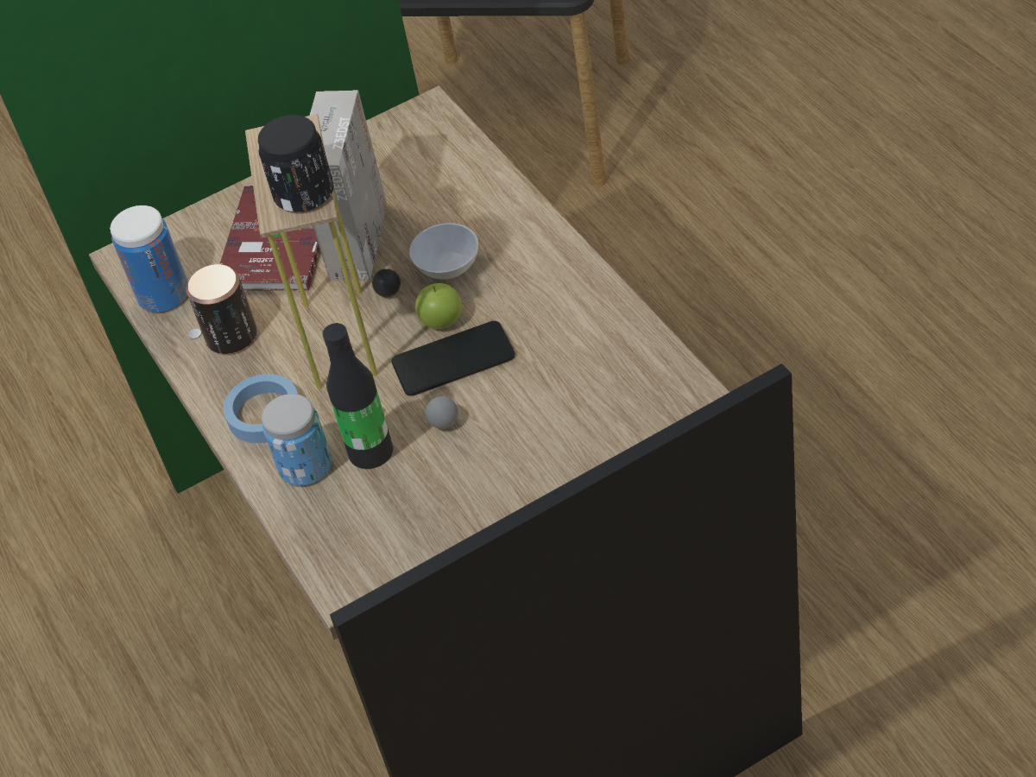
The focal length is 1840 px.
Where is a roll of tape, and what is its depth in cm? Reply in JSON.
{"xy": [247, 393], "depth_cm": 249.1}
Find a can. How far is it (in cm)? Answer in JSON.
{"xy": [221, 309], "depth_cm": 249.0}
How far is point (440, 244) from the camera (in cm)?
263.1
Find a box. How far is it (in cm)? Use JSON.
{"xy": [350, 182], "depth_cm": 251.2}
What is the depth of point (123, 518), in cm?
331.5
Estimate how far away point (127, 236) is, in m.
2.531
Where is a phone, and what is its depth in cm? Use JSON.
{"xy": [452, 357], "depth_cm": 248.9}
